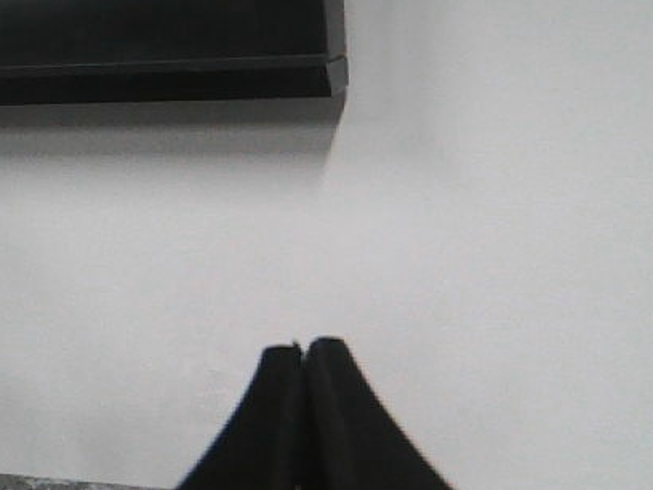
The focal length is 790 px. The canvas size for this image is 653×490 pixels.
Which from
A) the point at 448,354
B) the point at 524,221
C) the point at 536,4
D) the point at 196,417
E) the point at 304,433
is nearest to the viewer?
the point at 304,433

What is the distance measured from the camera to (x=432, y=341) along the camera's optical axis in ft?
1.73

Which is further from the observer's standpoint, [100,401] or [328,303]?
[100,401]

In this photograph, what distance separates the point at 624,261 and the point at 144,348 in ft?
1.08

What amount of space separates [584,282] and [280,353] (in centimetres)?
42.3

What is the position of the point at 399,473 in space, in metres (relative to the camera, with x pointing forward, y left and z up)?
(0.079, -0.007, -0.022)

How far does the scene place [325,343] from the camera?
114mm

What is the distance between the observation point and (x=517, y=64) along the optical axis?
462 mm

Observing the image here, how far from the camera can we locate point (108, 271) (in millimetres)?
560

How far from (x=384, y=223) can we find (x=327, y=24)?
14.7cm

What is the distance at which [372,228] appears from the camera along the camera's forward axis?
0.51 m

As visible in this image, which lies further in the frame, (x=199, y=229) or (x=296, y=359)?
(x=199, y=229)

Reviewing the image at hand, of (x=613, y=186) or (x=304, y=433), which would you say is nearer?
(x=304, y=433)

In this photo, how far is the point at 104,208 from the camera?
0.55 meters

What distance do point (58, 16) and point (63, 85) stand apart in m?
0.04

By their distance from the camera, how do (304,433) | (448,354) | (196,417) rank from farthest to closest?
(196,417) → (448,354) → (304,433)

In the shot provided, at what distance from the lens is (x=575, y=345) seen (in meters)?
0.51

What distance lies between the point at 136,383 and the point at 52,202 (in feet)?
0.48

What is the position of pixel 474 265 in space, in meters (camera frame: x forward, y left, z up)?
(0.507, -0.094, -0.012)

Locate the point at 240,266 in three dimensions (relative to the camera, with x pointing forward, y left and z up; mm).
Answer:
(539, 59, -15)

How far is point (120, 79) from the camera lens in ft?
1.47

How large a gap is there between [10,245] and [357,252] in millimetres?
254

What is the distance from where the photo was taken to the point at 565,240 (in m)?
0.49
